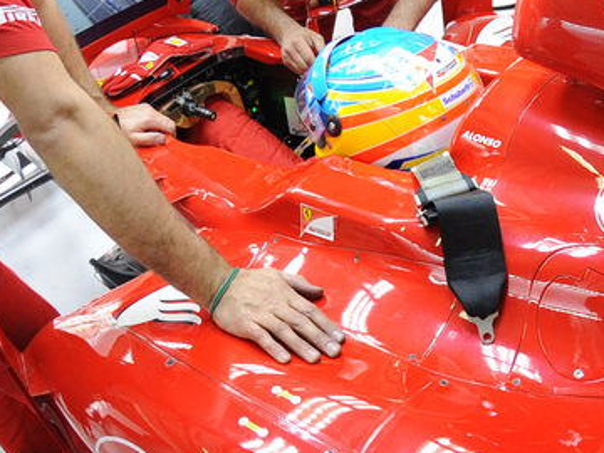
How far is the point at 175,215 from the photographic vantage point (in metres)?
1.97

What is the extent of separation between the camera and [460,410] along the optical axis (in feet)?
5.82

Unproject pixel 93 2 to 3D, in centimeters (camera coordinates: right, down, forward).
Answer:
(-63, -69, 329)

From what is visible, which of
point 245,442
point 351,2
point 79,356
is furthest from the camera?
point 351,2

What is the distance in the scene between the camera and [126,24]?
131 inches

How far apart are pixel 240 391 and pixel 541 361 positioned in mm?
544

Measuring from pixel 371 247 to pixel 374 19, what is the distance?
1.74 metres

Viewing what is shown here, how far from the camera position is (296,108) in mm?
3160

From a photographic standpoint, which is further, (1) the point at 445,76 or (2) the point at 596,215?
(1) the point at 445,76

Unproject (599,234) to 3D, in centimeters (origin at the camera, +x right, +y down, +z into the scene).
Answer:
(55, 2, 185)

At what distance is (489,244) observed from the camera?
1.89 meters

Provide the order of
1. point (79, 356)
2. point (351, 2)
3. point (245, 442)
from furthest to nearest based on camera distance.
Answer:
point (351, 2) > point (79, 356) > point (245, 442)

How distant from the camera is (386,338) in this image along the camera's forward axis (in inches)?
76.5

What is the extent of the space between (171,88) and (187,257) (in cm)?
114

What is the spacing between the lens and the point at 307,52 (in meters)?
2.99

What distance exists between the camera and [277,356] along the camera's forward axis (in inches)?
76.3

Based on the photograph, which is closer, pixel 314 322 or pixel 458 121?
pixel 314 322

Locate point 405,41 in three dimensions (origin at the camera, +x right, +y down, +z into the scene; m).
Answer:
(0.25, -0.45, 2.47)

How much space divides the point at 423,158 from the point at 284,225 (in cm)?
36

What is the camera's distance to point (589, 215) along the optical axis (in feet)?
6.15

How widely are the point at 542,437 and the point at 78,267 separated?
2.35 metres

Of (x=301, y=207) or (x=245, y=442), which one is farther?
(x=301, y=207)

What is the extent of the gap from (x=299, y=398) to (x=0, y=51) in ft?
2.58
